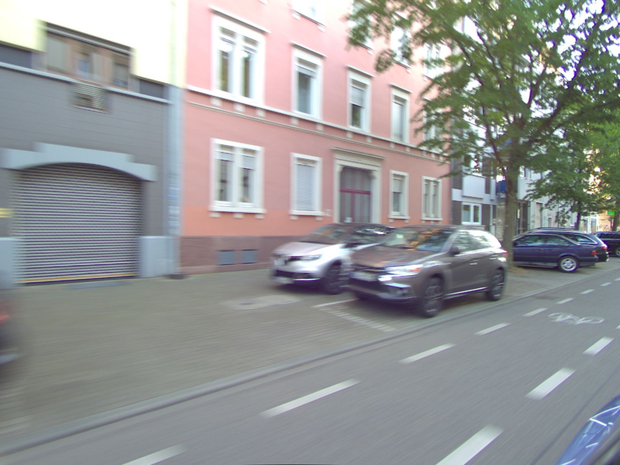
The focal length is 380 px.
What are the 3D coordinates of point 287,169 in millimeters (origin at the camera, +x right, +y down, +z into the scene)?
(-774, -2078, 13024)

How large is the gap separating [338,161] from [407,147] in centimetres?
469

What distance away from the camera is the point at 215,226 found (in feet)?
36.8

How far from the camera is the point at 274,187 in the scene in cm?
1269

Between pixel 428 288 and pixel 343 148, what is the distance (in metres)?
9.01

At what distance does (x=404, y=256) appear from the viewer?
22.4 feet

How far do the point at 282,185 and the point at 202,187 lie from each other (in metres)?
2.99

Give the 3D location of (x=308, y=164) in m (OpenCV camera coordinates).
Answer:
(-0.07, -2.35, 13.90)

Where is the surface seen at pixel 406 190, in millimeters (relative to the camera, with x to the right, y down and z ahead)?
(4447, -1882, 17973)

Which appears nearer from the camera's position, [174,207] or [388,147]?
[174,207]

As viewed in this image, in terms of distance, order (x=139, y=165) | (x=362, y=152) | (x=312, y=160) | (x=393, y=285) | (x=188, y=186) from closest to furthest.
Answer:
(x=393, y=285) < (x=139, y=165) < (x=188, y=186) < (x=312, y=160) < (x=362, y=152)

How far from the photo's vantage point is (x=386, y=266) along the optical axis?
22.1 ft

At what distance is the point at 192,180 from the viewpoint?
1072cm

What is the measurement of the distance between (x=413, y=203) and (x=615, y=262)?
9279mm

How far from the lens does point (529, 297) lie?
926 cm

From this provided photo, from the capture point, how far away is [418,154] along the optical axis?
60.6ft

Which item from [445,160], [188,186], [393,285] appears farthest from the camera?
[445,160]

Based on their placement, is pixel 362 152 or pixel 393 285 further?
pixel 362 152

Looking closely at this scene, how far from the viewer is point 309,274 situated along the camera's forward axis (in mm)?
8333

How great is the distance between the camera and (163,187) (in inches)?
401

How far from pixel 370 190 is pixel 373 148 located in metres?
1.68

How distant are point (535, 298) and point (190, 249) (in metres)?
8.73
